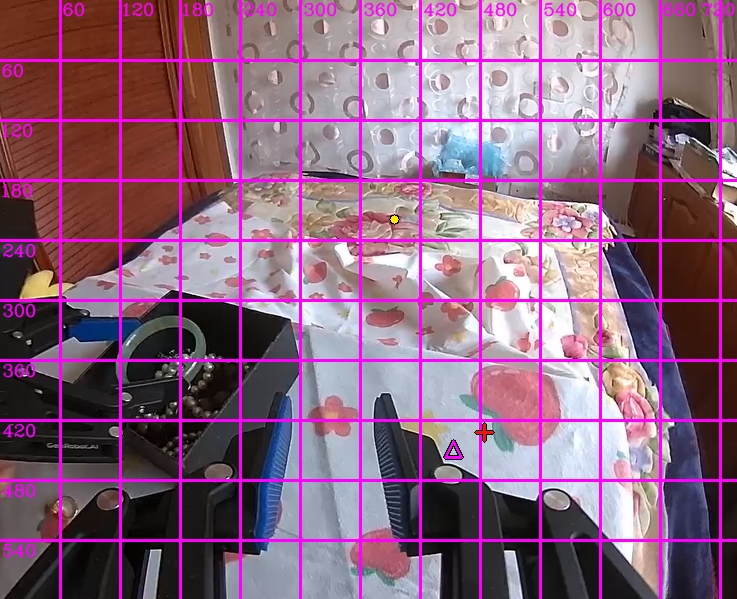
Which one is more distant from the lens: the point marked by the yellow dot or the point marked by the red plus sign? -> The point marked by the yellow dot.
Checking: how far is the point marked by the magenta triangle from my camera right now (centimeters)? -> 22.5cm.
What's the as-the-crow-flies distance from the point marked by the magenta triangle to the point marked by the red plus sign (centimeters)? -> 2.7cm.
